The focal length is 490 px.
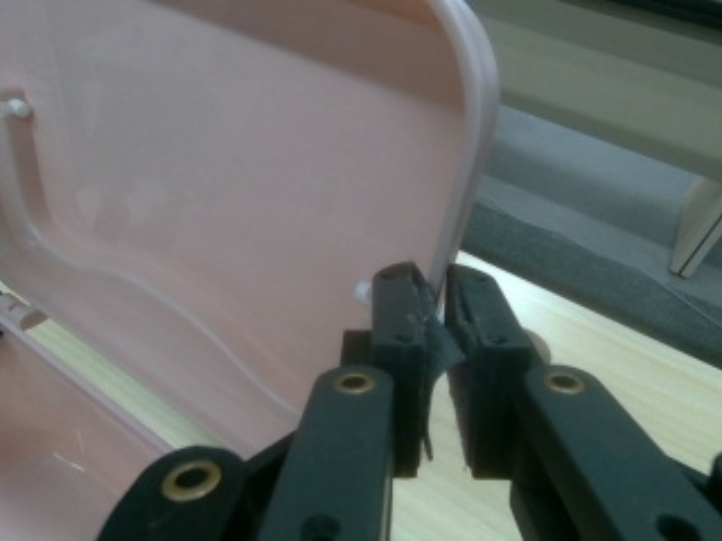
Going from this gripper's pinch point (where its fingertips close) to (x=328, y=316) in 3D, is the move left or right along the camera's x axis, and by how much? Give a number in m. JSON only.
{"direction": "left", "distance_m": 0.025}

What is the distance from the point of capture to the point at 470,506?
0.30 metres

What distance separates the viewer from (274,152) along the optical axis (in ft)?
0.55

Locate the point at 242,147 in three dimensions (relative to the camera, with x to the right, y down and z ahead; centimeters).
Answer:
(-4.1, -4.3, 17.4)

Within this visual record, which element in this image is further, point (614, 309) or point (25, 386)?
point (614, 309)

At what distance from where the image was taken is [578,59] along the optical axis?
4.148ft

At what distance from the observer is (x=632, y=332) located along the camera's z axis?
42.5cm

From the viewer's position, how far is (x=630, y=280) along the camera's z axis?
4.478 feet

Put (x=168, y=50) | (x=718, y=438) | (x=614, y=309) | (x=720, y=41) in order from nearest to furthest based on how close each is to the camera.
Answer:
1. (x=168, y=50)
2. (x=718, y=438)
3. (x=720, y=41)
4. (x=614, y=309)

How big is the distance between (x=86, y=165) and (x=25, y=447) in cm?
18.3

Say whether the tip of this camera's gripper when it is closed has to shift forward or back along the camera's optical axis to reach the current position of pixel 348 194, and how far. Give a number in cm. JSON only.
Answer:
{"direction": "forward", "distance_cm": 4.4}

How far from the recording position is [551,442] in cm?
5.9

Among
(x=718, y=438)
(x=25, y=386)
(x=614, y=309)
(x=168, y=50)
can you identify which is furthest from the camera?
(x=614, y=309)

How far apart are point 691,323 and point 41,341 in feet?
4.71

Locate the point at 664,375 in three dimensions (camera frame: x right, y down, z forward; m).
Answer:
(0.251, 0.087, 0.392)

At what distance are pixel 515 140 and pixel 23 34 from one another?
1897 millimetres

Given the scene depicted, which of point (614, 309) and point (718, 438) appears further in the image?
point (614, 309)

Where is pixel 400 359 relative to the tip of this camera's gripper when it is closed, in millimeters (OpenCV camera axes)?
(-8, 6, -34)

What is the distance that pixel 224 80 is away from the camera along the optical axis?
0.17 meters

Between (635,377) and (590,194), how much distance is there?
4.737ft

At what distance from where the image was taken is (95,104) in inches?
7.85

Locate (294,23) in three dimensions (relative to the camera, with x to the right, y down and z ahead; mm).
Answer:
(-20, -73, 146)

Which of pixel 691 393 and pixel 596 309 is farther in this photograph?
pixel 596 309

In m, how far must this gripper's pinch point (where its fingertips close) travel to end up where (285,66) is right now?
0.09

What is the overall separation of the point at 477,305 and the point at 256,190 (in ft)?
0.36

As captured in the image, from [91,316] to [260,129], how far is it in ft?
0.40

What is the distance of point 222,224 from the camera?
18.9 cm
